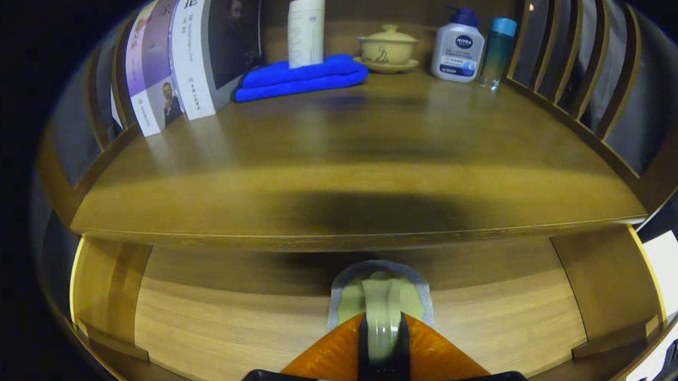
camera-to-open drawer seen at (221,330) distance ... 0.17 meters
depth to the surface at (361,370) ... 0.07 meters
depth margin the surface at (309,108) over the surface at (357,208) ... 0.09 meters
the surface at (411,63) distance from lens ... 0.27 meters
the surface at (366,243) distance from lens ... 0.09 meters
